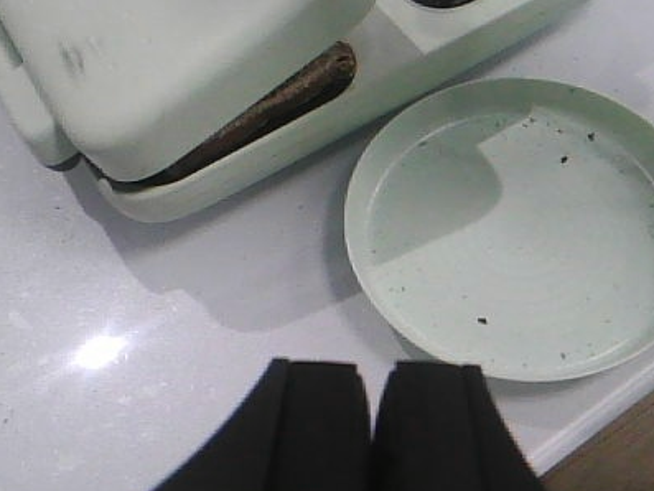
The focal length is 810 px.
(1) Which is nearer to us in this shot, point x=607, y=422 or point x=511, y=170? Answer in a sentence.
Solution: I'd say point x=607, y=422.
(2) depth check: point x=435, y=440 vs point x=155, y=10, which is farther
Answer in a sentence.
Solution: It would be point x=155, y=10.
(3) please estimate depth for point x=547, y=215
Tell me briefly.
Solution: 42.6 centimetres, roughly.
